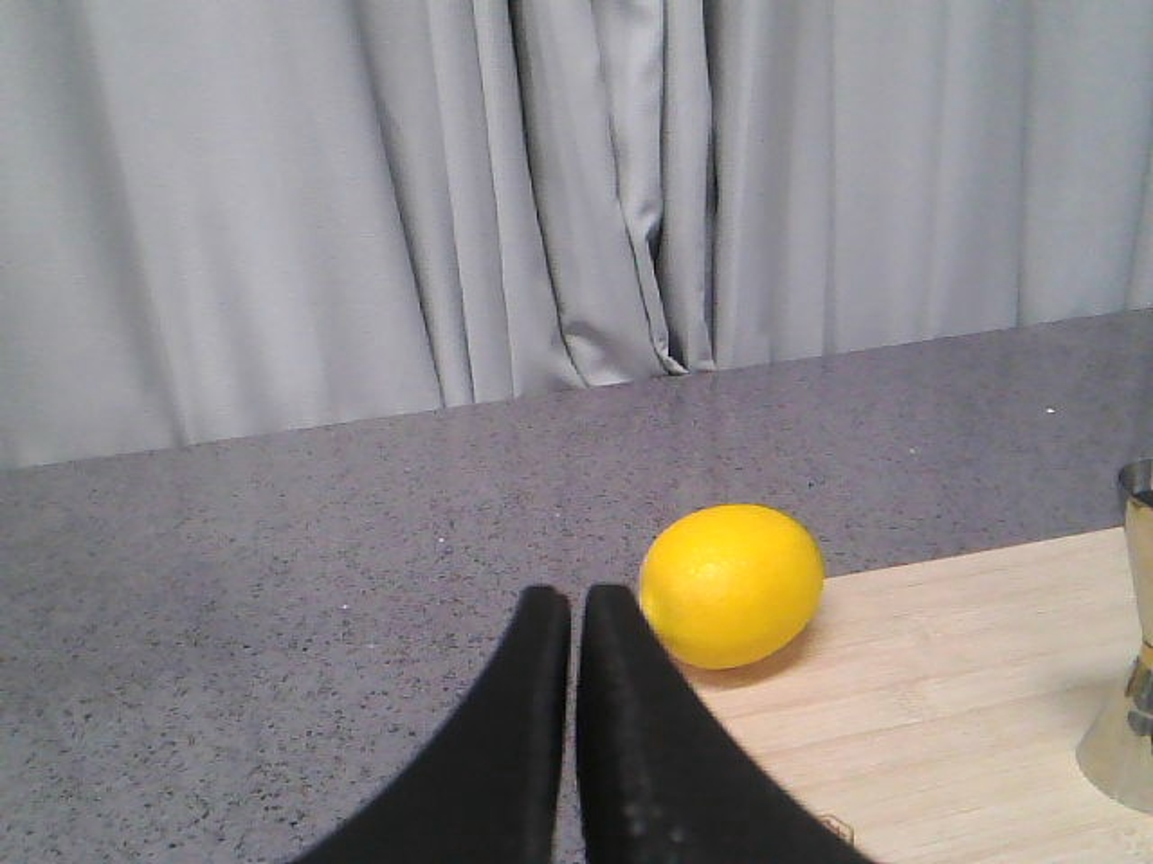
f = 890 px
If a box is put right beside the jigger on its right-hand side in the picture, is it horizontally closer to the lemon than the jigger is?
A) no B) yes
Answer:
A)
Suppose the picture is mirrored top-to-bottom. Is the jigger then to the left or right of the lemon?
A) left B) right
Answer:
B)
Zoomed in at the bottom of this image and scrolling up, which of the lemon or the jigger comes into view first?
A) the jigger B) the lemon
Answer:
A)
